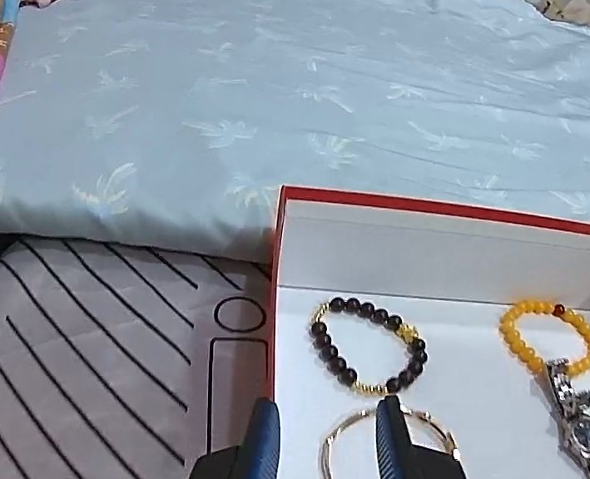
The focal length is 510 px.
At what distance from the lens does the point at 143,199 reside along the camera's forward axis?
0.892ft

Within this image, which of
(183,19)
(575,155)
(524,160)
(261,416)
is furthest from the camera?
(183,19)

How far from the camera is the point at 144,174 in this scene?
0.289 meters

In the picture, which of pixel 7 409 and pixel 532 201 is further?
pixel 532 201

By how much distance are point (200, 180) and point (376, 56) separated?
327mm

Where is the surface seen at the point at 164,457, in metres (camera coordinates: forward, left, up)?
(0.191, 0.055, -0.088)

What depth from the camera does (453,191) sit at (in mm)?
323

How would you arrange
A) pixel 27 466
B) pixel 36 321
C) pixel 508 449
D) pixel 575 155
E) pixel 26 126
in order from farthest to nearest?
1. pixel 575 155
2. pixel 26 126
3. pixel 36 321
4. pixel 508 449
5. pixel 27 466

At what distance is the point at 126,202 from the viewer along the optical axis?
0.269 metres

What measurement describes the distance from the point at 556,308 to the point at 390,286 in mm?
110

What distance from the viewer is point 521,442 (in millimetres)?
214

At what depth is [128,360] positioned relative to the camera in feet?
0.749

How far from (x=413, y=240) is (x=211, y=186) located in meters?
0.116

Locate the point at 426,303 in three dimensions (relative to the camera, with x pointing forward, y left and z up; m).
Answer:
(0.284, -0.075, -0.036)

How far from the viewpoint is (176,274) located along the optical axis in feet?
0.915

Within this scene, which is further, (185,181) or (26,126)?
(26,126)

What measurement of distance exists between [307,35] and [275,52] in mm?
94

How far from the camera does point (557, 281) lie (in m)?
0.280

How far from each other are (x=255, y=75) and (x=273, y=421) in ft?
1.213

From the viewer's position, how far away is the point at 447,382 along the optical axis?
0.789ft

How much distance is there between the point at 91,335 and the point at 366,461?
0.474ft

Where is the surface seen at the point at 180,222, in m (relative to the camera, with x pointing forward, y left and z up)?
(0.270, 0.061, 0.010)
